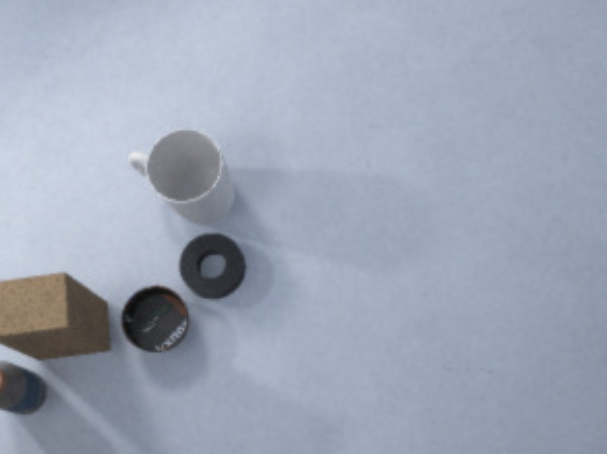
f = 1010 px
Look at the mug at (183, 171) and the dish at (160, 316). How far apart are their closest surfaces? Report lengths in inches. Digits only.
3
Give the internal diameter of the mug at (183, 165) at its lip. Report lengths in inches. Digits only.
3
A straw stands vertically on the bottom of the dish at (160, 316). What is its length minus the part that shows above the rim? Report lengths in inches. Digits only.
1
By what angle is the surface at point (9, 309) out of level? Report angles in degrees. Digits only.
0
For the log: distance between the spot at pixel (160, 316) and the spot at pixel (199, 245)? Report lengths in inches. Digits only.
4
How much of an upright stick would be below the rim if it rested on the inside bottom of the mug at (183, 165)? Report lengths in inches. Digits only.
4
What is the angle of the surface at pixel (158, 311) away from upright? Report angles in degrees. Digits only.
90
